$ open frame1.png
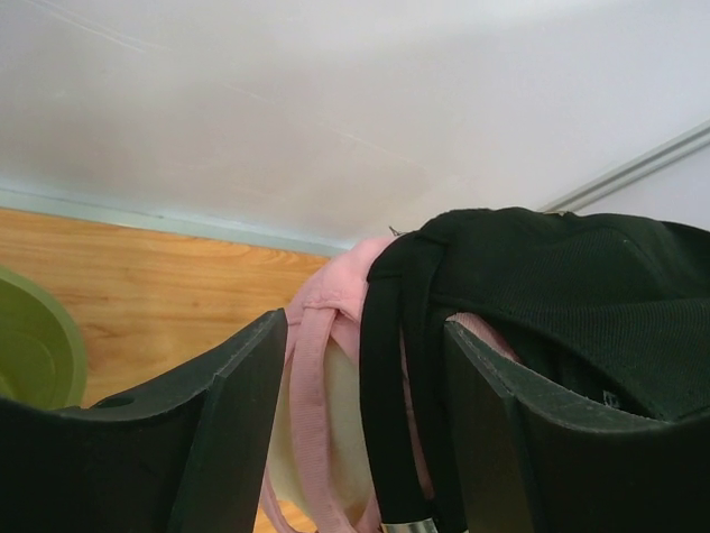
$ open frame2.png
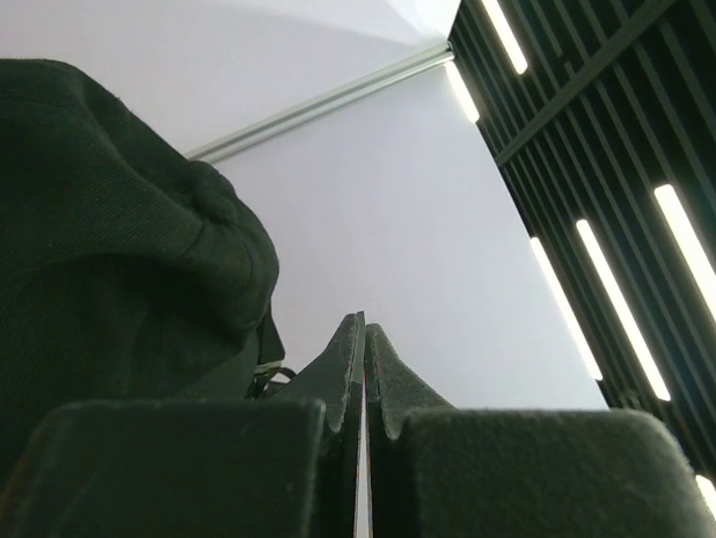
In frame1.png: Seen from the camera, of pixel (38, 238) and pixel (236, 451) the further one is pixel (38, 238).
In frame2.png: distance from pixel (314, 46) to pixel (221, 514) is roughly 72.7 cm
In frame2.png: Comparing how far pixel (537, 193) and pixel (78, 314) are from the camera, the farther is pixel (537, 193).
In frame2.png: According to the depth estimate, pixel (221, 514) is 3.0 cm from the camera.
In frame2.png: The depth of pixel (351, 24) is 65.7 cm.
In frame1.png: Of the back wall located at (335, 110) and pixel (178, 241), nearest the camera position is the back wall located at (335, 110).
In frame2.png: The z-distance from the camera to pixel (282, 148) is 84.0 cm.
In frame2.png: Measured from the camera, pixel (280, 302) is 81.4 cm away.
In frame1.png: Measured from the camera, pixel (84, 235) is 50.4 cm away.
